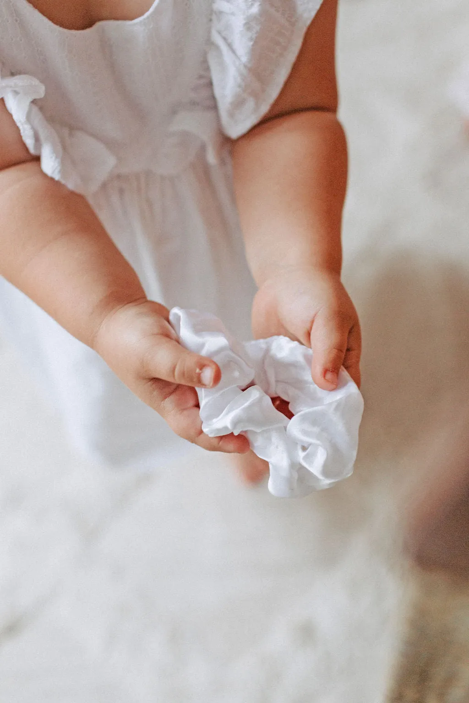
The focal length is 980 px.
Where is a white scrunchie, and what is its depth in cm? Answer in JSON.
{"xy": [255, 412], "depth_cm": 42.0}
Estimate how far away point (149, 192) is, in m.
0.538
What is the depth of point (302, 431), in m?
0.422
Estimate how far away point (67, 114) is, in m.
0.497
